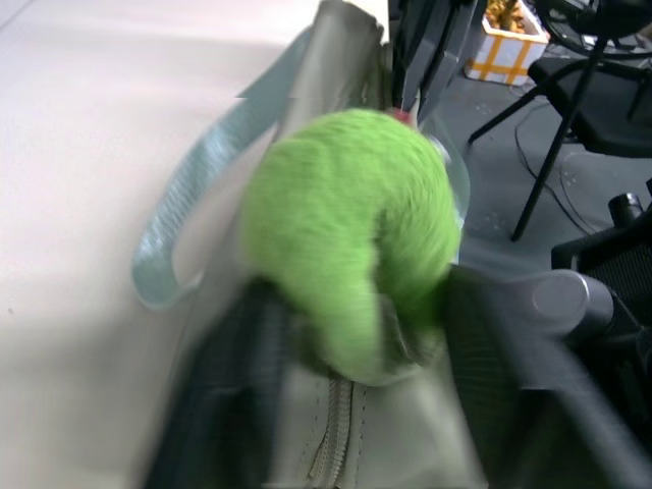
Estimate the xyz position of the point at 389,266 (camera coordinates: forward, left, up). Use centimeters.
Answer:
(8.7, -1.3, -0.4)

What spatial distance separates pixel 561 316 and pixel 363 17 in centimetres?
41.2

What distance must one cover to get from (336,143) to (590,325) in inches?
18.56

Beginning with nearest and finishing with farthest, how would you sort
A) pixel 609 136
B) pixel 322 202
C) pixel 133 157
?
pixel 322 202, pixel 133 157, pixel 609 136

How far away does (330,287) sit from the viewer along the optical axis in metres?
0.077

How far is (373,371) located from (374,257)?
0.027 m

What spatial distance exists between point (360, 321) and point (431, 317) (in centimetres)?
2.0

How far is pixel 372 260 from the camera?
0.272 ft

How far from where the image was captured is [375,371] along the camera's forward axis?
92 mm

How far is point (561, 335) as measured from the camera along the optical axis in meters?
0.458

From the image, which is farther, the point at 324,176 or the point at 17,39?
the point at 17,39

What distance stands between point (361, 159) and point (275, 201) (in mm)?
18

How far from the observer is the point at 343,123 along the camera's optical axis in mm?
83

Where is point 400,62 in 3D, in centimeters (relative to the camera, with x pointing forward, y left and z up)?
(16.1, -3.0, 7.4)

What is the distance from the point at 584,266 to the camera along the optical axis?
58.3 cm

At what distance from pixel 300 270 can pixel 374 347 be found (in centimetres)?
2.6

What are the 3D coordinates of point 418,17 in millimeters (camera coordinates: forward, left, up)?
(161, -37, 92)

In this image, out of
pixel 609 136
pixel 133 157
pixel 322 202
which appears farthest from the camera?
pixel 609 136

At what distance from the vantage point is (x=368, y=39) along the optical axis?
0.621 feet

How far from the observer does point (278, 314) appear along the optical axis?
7.6cm

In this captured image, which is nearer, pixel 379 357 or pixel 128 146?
pixel 379 357

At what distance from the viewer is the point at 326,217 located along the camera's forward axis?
0.247 feet

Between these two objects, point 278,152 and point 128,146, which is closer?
point 278,152
